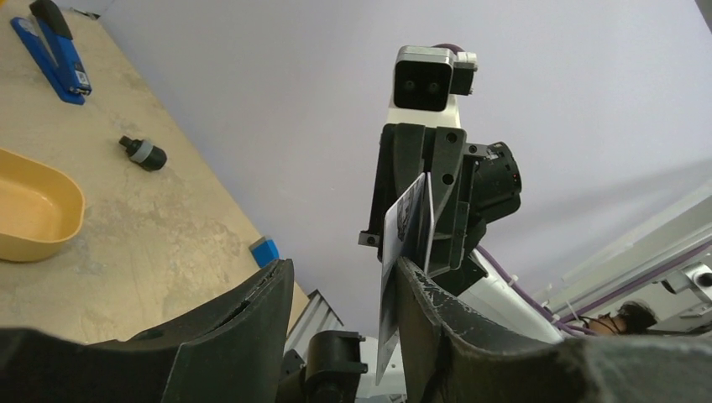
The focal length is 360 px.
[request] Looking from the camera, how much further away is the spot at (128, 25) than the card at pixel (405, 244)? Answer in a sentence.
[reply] The spot at (128, 25) sits 57.8 cm further back.
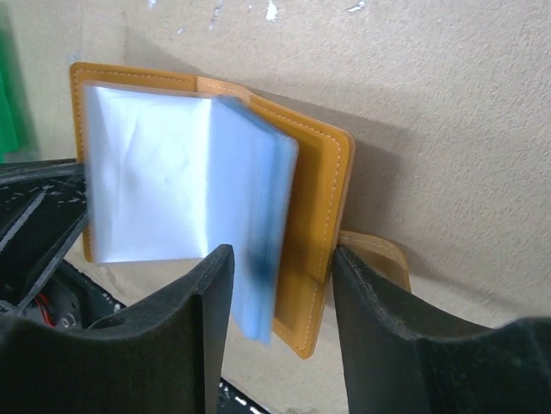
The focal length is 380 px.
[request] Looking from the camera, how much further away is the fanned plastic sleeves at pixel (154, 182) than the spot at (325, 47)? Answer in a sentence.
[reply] The fanned plastic sleeves at pixel (154, 182) sits 3.4 cm further back.
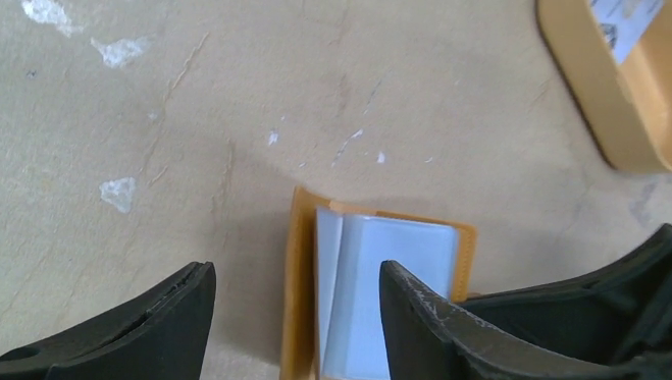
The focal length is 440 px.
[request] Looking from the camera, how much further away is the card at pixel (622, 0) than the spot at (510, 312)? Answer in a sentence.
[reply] The card at pixel (622, 0) sits 10.0 cm further back.
